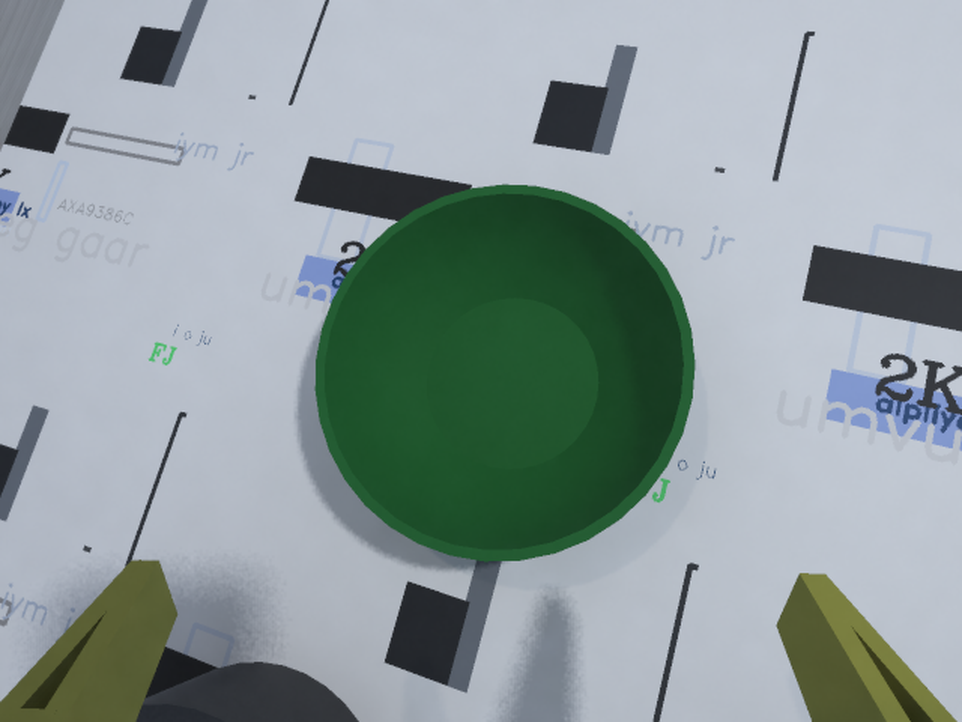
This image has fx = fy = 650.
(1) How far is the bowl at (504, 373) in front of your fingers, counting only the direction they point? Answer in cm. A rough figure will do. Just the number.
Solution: 11
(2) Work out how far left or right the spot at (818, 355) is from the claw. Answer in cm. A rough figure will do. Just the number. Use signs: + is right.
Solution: +11
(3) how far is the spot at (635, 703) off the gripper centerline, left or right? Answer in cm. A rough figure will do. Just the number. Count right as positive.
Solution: +5
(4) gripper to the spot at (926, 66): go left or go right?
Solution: right
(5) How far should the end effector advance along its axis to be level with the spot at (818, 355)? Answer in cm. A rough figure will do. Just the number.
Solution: 10
